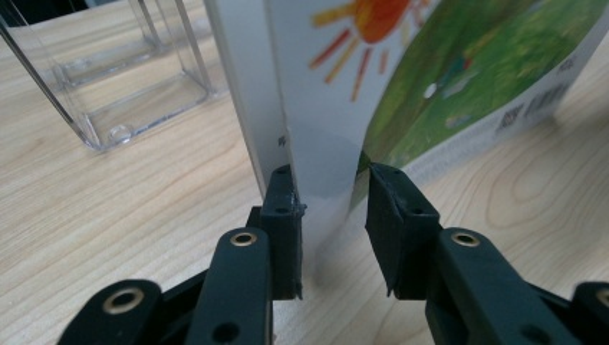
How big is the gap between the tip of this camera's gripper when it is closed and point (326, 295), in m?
0.04

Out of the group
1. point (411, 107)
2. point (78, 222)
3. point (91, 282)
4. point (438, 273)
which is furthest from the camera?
point (78, 222)

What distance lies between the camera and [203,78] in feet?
0.69

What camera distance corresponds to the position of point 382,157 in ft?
0.32

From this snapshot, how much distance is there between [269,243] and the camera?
69 millimetres

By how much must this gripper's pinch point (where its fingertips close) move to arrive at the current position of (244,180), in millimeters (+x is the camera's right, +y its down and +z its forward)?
(-42, -3, 56)

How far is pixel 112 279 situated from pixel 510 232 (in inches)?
6.96

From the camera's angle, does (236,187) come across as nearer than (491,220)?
No

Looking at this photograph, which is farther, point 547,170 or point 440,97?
point 547,170

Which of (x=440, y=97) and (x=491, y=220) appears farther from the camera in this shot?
(x=491, y=220)

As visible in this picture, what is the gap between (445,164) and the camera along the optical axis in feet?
0.51

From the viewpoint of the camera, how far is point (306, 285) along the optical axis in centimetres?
12.8

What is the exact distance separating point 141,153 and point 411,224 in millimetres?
175

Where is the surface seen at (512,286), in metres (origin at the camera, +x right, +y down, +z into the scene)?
(0.035, 0.019, 0.052)

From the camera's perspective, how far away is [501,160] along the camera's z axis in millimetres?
165

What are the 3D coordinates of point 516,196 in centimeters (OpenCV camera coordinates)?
(10.2, 1.1, 14.9)

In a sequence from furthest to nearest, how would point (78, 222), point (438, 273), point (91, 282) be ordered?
point (78, 222) > point (91, 282) > point (438, 273)

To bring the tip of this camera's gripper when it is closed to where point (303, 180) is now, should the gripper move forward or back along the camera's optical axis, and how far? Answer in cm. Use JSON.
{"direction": "back", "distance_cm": 3.5}

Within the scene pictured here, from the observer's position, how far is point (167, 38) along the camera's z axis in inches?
11.28

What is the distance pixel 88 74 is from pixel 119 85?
0.04m

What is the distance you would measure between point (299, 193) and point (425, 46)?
0.05 metres

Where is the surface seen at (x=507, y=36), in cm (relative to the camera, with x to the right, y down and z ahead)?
(6.2, -4.2, 9.5)

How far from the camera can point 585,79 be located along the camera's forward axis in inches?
8.15

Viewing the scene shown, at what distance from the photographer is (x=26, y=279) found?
5.47 inches

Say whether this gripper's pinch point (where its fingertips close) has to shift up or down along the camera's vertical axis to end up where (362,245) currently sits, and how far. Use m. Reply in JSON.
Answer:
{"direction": "down", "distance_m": 0.024}

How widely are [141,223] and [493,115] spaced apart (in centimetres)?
17.6

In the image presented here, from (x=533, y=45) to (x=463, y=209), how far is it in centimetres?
7.3
